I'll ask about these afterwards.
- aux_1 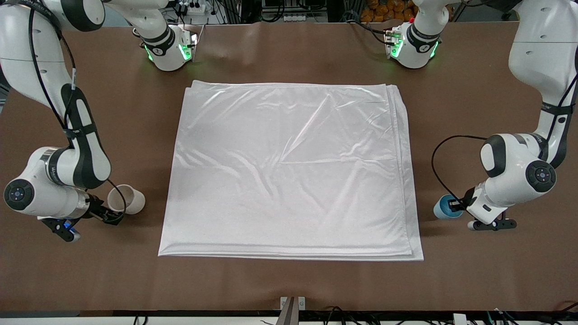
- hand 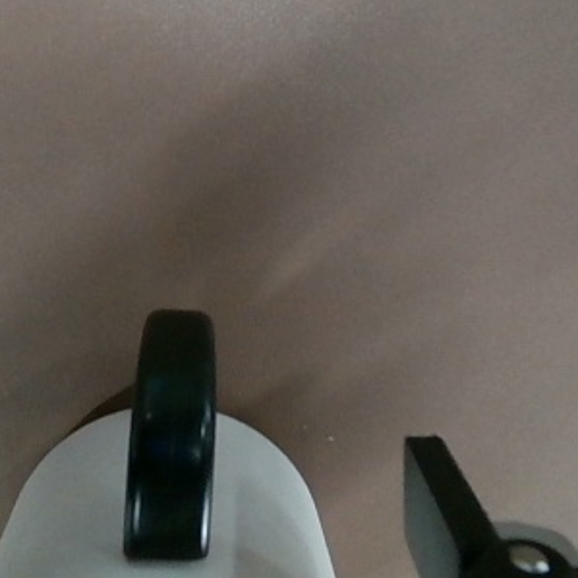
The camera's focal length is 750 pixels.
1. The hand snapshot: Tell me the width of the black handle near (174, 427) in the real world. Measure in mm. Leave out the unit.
17
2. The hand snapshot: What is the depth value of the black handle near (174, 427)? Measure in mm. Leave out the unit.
145
